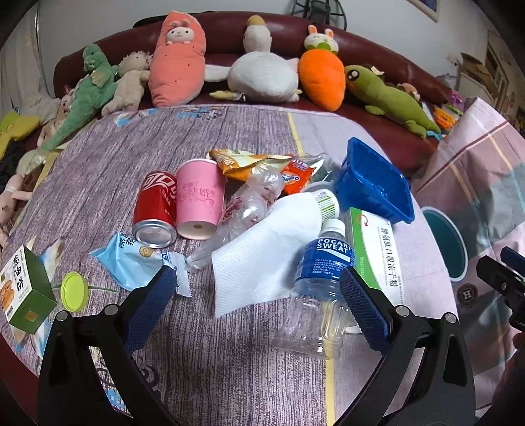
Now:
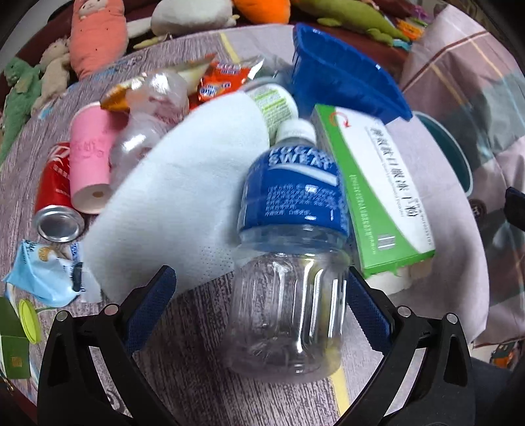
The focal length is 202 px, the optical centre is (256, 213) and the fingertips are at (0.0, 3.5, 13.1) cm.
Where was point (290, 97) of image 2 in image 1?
[336, 201]
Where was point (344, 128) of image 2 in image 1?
[364, 226]
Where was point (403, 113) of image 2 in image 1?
[405, 218]
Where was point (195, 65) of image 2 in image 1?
[283, 161]
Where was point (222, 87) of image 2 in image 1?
[293, 178]
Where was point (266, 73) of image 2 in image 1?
[322, 171]
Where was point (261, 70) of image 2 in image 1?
[319, 169]
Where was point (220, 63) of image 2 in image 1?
[293, 157]
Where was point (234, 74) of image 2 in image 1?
[302, 170]
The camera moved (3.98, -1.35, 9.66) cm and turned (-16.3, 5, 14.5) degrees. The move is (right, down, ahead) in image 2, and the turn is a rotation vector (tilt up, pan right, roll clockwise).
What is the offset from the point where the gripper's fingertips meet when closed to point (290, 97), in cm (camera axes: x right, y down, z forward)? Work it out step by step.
In image 1: (336, 201)
Lens distortion: too large to triangulate
Estimated depth ≈ 14.2 cm
Right of the camera ≈ 2.7 cm
Down from the camera ≈ -9.3 cm
Offset = (right, down, depth) - fingertips = (2.7, -9.3, 14.2) - (0.0, 3.5, 13.1) = (2.7, -12.8, 1.1) cm
Between the fingers? no
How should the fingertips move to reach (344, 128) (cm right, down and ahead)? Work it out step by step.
In image 1: (364, 226)
Lens distortion: too large to triangulate
Estimated depth ≈ 14.4 cm
Right of the camera ≈ 7.2 cm
Down from the camera ≈ -6.9 cm
Offset = (right, down, depth) - fingertips = (7.2, -6.9, 14.4) - (0.0, 3.5, 13.1) = (7.2, -10.4, 1.3) cm
Between the fingers? no
